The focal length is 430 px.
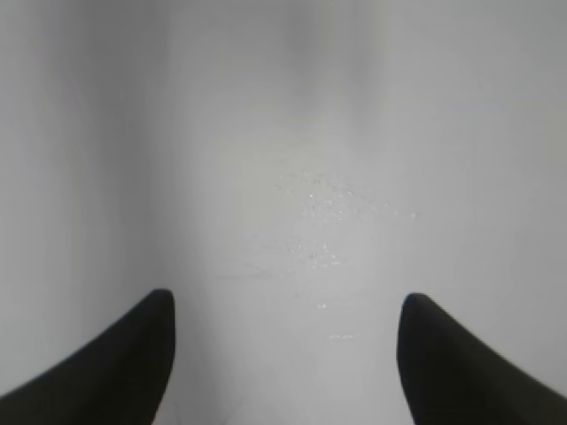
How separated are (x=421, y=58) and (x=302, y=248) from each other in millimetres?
133

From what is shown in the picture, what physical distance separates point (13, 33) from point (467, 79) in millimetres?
254

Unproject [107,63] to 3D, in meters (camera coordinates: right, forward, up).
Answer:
(-0.098, 0.246, 0.076)

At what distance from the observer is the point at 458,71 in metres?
0.249

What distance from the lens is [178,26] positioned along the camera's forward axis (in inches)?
9.47

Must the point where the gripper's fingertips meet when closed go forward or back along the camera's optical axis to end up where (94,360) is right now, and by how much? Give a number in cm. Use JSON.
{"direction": "back", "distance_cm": 3.8}

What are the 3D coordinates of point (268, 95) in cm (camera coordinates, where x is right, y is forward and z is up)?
(-0.8, 25.2, 6.0)

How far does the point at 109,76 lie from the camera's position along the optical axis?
248 millimetres

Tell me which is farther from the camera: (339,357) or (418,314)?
(339,357)

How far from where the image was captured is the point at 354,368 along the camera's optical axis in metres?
0.307

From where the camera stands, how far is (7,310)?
11.42 inches

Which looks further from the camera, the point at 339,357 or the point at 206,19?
the point at 339,357

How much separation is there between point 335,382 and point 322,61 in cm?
21.8

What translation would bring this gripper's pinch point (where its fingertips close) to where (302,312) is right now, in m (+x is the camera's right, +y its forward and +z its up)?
(0.011, 0.173, -0.045)

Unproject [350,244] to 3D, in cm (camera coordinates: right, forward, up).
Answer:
(4.3, 28.0, -3.0)

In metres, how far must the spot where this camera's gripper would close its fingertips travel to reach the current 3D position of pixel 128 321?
0.043

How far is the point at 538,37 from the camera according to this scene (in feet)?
0.801

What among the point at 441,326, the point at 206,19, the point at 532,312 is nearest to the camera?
the point at 441,326

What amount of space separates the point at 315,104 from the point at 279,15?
2.04 inches

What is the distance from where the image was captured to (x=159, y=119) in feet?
0.837

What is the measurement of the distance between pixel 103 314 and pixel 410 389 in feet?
0.781

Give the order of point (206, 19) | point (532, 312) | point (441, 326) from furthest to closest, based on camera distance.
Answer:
point (532, 312)
point (206, 19)
point (441, 326)

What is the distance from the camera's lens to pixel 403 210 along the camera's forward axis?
0.897 ft

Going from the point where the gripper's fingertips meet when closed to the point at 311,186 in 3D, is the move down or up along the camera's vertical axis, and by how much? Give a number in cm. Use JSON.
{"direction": "up", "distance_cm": 3.9}

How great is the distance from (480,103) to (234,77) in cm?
14.3

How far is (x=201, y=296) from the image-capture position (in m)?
0.289

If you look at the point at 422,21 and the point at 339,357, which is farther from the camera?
the point at 339,357
